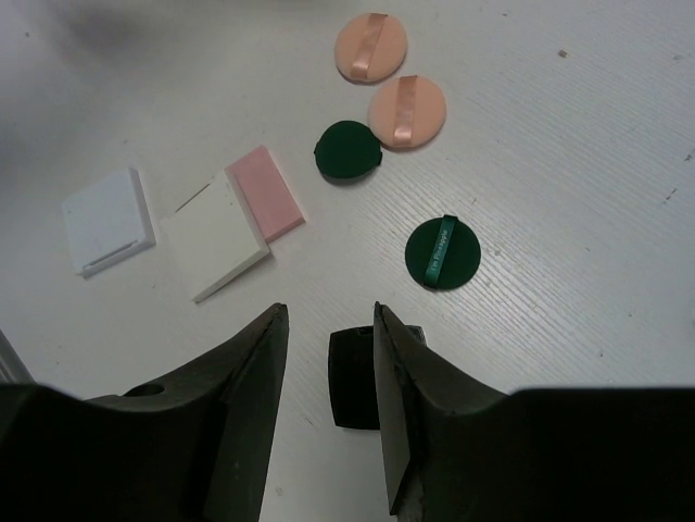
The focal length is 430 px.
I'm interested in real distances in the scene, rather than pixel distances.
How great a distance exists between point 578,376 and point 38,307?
44.2 cm

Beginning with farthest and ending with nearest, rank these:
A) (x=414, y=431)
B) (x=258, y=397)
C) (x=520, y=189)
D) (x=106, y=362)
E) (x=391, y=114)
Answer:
1. (x=106, y=362)
2. (x=391, y=114)
3. (x=520, y=189)
4. (x=258, y=397)
5. (x=414, y=431)

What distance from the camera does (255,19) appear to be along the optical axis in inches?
15.12

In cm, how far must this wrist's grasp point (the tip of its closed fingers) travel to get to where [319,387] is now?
17.3

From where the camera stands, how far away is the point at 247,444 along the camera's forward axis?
90 millimetres

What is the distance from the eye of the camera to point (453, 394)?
73 mm

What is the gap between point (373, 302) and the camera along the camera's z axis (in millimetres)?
310

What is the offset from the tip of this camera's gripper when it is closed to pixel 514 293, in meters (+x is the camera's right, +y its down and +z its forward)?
(0.119, 0.001, 0.139)

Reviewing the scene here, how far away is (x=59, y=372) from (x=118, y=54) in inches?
12.03

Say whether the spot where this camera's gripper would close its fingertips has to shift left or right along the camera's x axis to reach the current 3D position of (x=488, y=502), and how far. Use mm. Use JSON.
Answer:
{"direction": "right", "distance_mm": 20}

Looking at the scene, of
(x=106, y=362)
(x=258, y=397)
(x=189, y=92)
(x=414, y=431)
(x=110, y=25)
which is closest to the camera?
(x=414, y=431)

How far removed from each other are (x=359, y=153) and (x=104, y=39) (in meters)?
0.31

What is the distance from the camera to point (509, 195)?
0.30 meters

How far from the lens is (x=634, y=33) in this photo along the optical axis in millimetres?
302

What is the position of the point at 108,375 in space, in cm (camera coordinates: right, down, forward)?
(-19.9, 9.0, 34.9)

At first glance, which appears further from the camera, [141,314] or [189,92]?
[189,92]

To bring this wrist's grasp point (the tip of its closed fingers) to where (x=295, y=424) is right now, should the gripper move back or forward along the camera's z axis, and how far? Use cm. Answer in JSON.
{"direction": "forward", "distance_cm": 15.6}

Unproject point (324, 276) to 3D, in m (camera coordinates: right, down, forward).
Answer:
(-0.018, 0.007, 0.322)

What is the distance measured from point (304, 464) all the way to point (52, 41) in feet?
1.61

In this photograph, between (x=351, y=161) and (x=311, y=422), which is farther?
(x=351, y=161)

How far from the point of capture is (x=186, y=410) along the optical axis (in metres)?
0.06

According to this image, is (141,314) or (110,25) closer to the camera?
(141,314)

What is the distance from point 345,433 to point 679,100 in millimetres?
323

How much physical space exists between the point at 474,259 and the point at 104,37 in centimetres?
42.3

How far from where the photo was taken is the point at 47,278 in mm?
384

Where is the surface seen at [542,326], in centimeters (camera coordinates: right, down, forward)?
(12.9, 3.9, 28.0)

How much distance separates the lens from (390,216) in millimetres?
319
